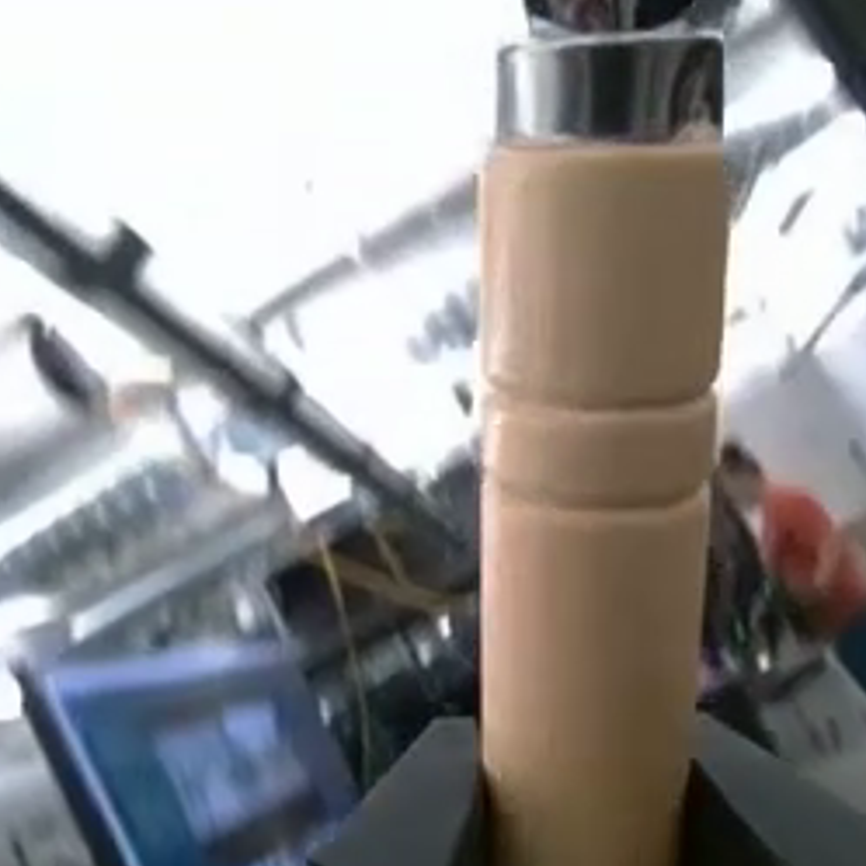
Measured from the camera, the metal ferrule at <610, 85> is 7 cm away.
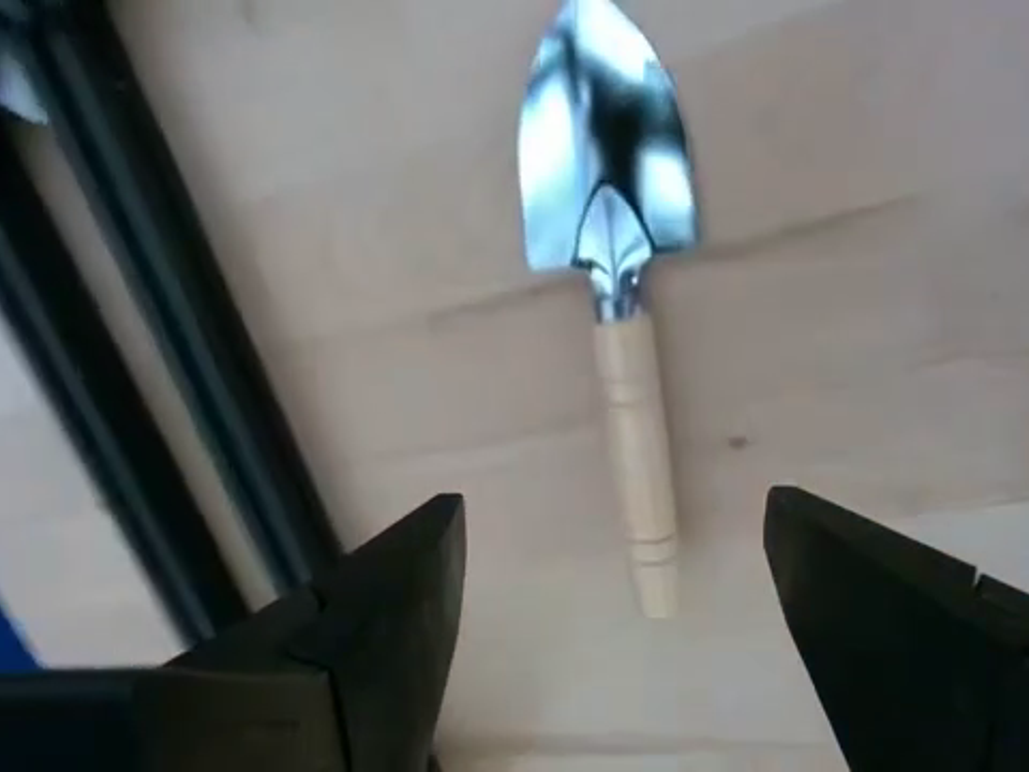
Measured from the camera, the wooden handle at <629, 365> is 21 cm away.
